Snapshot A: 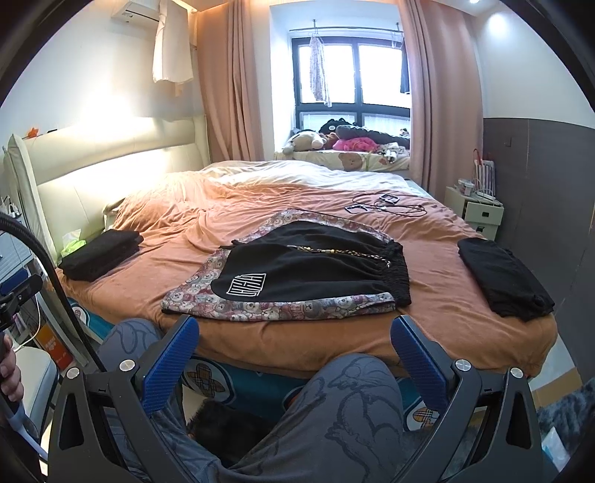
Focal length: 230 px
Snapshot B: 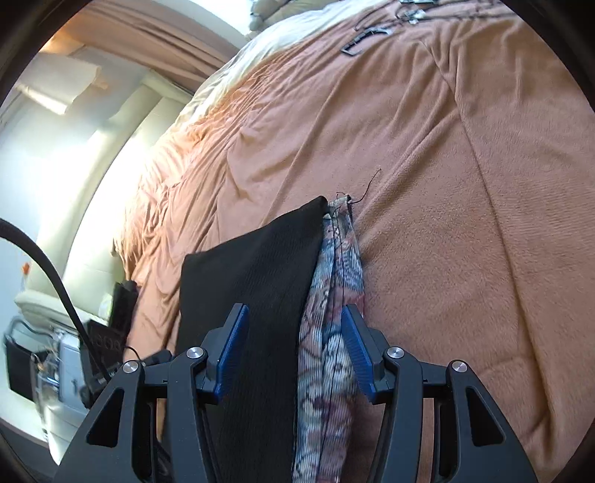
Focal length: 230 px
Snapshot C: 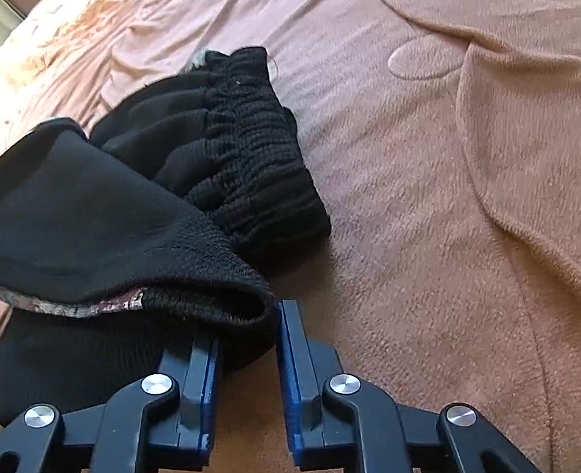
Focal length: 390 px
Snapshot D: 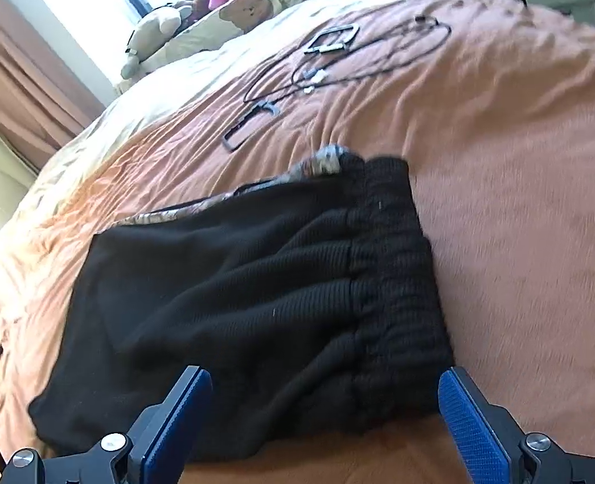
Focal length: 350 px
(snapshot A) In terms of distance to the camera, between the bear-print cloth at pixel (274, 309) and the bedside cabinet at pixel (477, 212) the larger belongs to the bedside cabinet.
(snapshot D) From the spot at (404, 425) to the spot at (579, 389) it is 10 centimetres.
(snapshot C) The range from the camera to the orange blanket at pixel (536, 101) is 16 centimetres.
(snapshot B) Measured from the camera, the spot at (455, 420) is 4 centimetres away.
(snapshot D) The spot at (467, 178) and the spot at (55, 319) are 62 centimetres apart.
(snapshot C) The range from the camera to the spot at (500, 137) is 16 centimetres.
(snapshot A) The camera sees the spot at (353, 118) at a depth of 239 centimetres.
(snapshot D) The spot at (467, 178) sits 24 centimetres from the camera.
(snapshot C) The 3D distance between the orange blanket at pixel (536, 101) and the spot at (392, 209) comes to 10 centimetres.
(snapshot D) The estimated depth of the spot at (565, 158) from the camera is 20 centimetres.
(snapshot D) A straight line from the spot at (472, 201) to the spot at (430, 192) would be 4 centimetres long.
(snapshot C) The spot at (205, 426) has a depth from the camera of 7 centimetres.
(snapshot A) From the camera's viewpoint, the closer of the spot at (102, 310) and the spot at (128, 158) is the spot at (102, 310).
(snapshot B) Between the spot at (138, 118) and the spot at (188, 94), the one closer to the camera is the spot at (138, 118).
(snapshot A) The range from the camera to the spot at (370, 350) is 34 centimetres.
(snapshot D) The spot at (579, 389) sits 12 centimetres from the camera.
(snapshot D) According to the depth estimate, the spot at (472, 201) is 23 centimetres from the camera.
